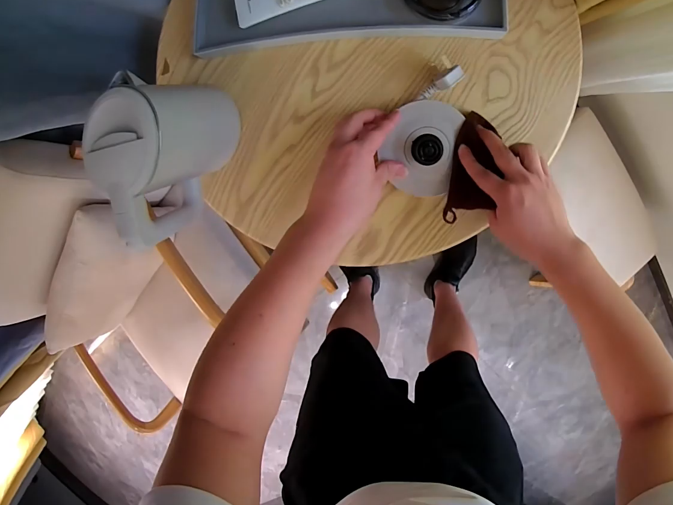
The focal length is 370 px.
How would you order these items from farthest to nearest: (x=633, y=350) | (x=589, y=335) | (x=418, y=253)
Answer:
1. (x=418, y=253)
2. (x=589, y=335)
3. (x=633, y=350)

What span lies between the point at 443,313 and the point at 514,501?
0.632 metres

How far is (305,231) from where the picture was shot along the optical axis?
0.376 m

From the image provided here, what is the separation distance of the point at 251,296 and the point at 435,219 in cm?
25.2

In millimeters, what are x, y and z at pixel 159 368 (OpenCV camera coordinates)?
(-581, 358, 1034)

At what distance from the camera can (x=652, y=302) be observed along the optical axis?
1.218m

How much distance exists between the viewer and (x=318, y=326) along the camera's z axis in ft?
4.710

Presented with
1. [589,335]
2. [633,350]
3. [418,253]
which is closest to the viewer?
[633,350]

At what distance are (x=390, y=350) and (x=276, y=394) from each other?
1.083 metres

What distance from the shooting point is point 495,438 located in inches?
22.52

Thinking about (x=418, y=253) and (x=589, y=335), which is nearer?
(x=589, y=335)

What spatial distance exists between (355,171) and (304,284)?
122 millimetres

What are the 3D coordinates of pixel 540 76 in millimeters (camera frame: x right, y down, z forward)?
(248, -228, 378)

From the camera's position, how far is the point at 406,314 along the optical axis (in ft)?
4.364

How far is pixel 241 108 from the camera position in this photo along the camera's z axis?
445 millimetres

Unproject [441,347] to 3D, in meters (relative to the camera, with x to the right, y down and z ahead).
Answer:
(0.264, 0.248, 0.905)

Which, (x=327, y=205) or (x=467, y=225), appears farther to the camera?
(x=467, y=225)

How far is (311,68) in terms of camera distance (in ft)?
1.366

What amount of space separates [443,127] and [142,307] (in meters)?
0.960

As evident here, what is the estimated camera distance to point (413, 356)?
1367 millimetres

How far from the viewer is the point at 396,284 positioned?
130.3 centimetres

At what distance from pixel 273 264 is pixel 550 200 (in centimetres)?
30.0
